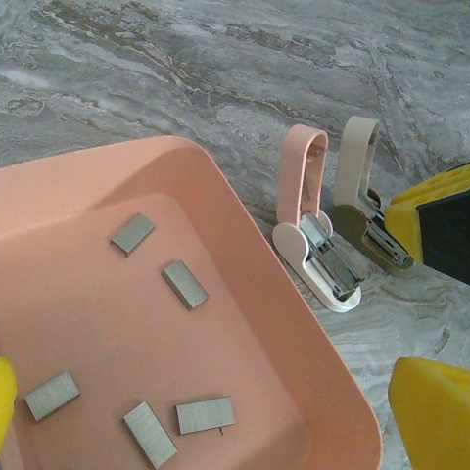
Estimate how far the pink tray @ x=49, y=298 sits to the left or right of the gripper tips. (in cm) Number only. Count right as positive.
-7.4
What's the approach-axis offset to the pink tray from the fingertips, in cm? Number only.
8.6
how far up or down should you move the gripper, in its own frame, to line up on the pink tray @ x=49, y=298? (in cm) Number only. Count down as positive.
3.6
